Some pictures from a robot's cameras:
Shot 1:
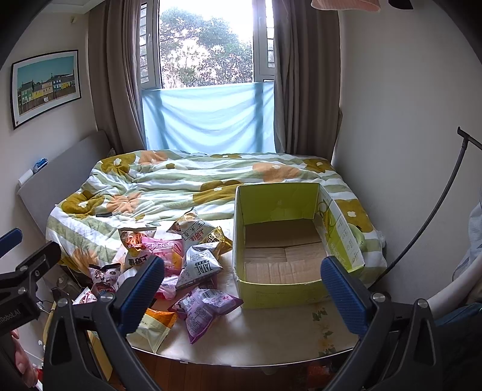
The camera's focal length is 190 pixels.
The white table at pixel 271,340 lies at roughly 29.8 centimetres from the camera.
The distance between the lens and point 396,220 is 71.3 centimetres.
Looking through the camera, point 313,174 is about 114.7 centimetres away.
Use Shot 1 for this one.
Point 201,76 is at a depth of 132.6 centimetres.
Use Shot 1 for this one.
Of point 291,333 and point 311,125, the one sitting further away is point 311,125.
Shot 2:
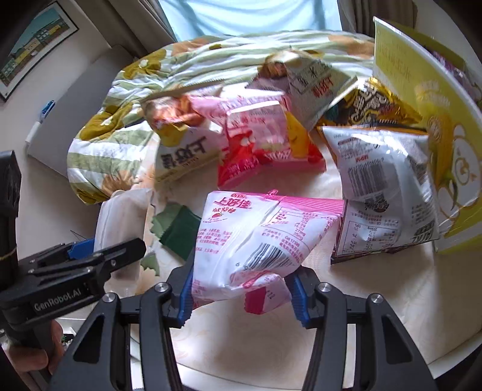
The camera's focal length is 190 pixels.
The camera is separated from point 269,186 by 19.1 centimetres.
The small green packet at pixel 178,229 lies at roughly 20.0 centimetres from the camera.
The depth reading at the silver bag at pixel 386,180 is 9.8 centimetres.
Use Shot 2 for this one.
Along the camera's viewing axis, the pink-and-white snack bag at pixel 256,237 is 8.7 centimetres out.
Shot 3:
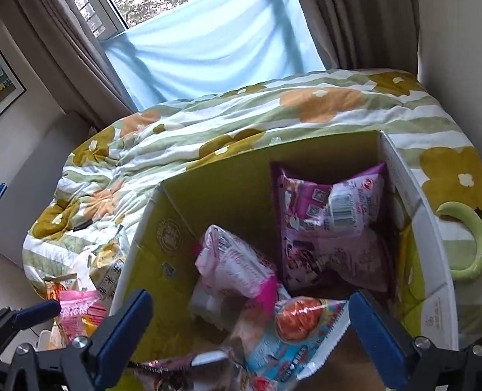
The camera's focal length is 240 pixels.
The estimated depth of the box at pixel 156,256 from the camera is 23.8 centimetres.
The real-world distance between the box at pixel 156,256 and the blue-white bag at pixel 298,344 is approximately 17.0 centimetres.
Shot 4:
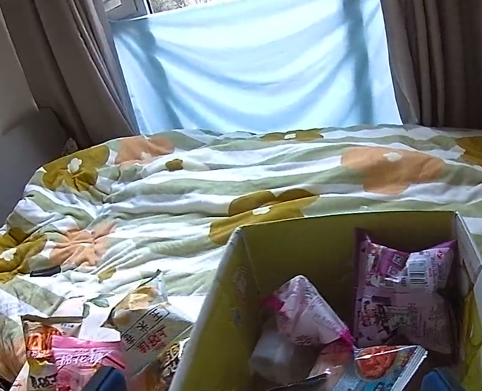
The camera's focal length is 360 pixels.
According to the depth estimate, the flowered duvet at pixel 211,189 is 111.6 centimetres from the camera.
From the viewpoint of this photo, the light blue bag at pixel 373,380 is 25.6 centimetres away.
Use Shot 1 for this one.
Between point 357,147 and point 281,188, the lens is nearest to point 281,188.
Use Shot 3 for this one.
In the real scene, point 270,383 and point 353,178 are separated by 18.5 centimetres, point to point.
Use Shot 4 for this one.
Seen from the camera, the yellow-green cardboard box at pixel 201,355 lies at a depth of 28.7 centimetres.
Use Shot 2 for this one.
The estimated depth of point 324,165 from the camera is 18.0 centimetres.
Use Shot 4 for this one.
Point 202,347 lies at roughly 29.4 centimetres from the camera.
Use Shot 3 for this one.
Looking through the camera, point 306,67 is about 123.6 centimetres away.
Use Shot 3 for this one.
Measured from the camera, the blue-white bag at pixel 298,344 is 15.0 centimetres away.
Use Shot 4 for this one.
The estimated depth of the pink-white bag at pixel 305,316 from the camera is 31.1 centimetres.
